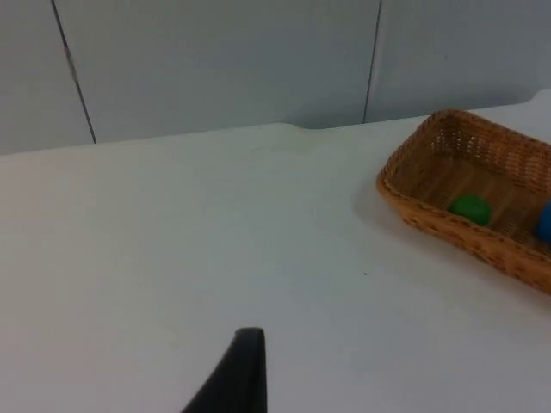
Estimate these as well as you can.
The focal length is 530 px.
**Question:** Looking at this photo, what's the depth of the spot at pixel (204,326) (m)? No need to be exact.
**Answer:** About 0.53 m.

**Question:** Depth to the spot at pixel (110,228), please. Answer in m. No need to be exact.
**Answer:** About 0.63 m.

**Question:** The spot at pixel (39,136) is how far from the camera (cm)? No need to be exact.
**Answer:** About 73 cm.

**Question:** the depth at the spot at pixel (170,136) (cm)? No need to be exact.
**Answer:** About 77 cm.

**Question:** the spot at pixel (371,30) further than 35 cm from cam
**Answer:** Yep.

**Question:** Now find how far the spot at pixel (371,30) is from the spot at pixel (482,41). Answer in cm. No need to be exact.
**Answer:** About 18 cm.

